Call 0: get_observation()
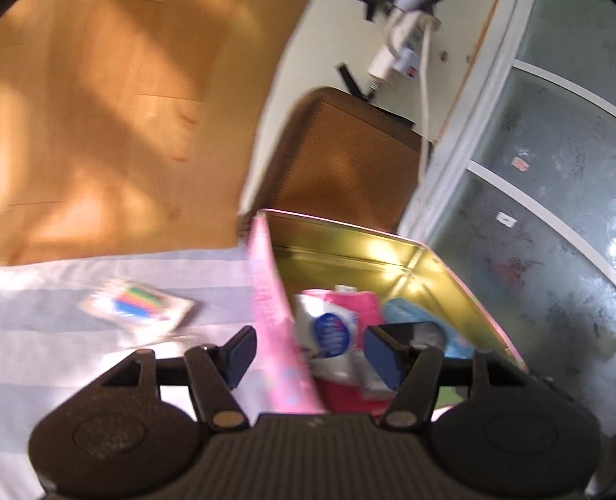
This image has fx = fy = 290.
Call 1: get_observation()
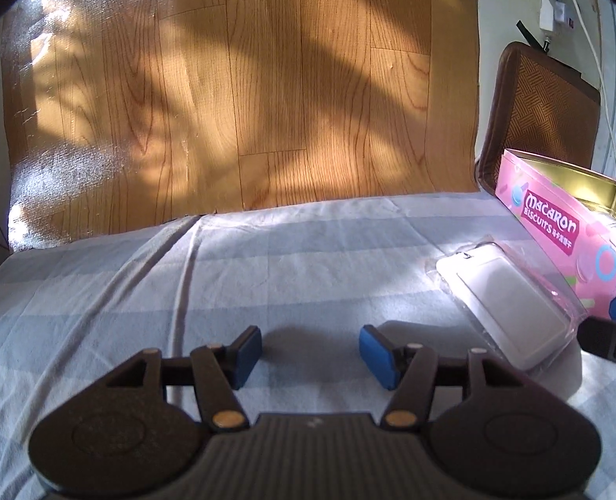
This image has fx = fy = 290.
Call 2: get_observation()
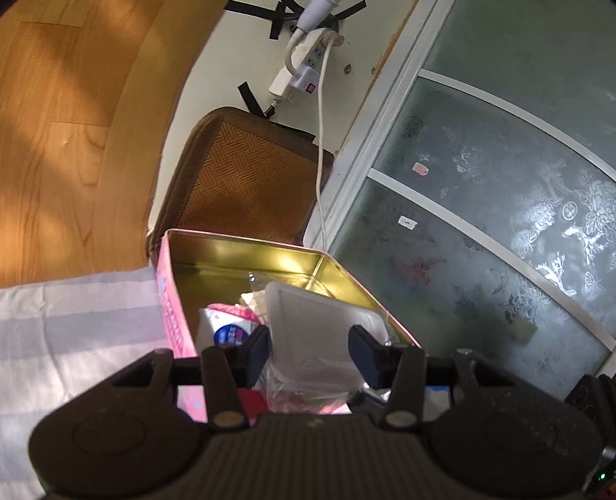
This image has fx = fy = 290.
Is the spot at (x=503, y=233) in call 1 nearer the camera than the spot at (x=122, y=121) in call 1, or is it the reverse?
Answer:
The spot at (x=503, y=233) in call 1
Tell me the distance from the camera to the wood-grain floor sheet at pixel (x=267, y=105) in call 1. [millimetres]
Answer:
Roughly 339 mm
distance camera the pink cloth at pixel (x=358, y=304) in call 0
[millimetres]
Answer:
Roughly 363 mm
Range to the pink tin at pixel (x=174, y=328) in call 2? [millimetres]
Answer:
Roughly 264 mm
